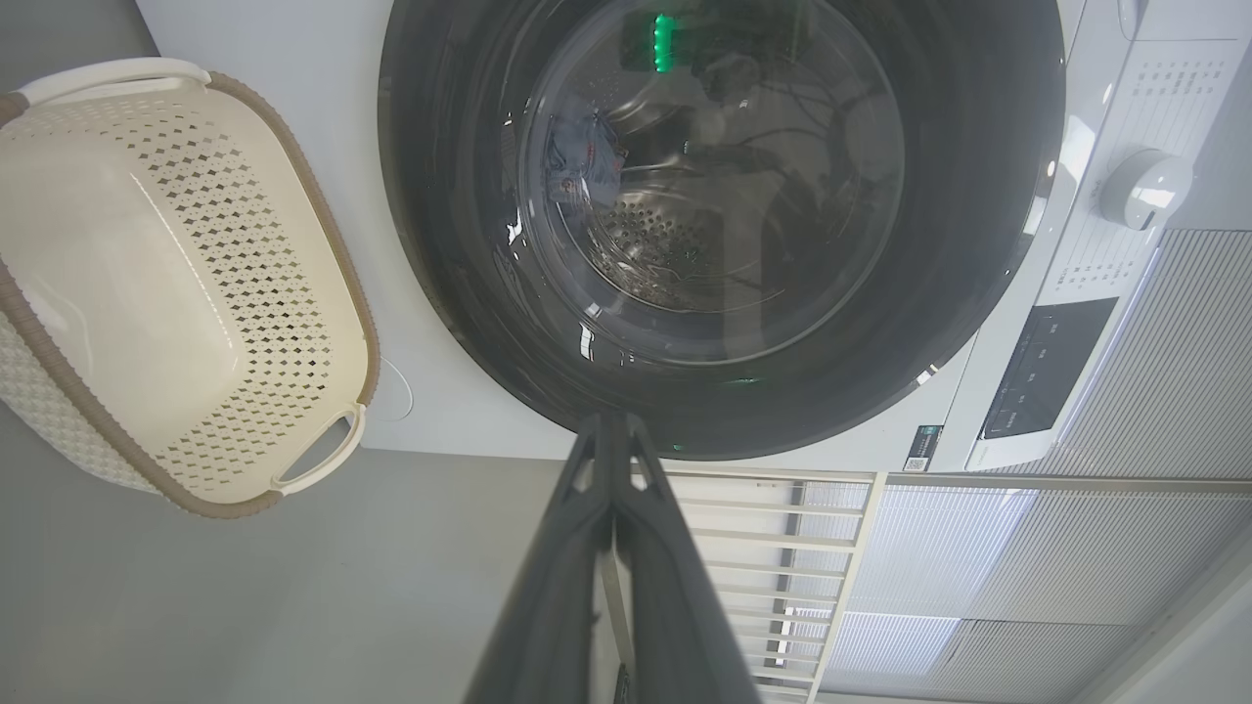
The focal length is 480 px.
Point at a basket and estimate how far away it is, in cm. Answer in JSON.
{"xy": [189, 340], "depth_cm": 40.9}
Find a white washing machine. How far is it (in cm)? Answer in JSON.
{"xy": [771, 223], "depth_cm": 37.8}
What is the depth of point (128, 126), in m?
0.31
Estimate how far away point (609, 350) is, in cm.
42.4
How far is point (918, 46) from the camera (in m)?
0.27
